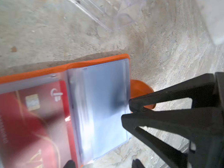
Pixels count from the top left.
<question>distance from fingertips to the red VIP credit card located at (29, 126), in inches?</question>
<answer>Approx. 2.4 in.</answer>
